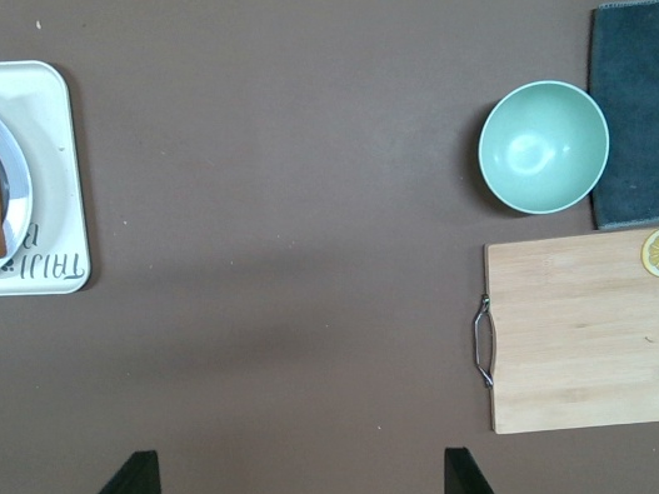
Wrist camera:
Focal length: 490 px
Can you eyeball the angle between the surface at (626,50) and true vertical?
89 degrees.
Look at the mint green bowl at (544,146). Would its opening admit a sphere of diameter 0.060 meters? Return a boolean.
True
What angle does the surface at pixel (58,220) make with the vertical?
89 degrees.
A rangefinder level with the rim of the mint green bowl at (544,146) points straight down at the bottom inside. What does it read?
0.039 meters.
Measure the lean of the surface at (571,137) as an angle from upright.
48 degrees.
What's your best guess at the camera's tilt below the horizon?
84 degrees.
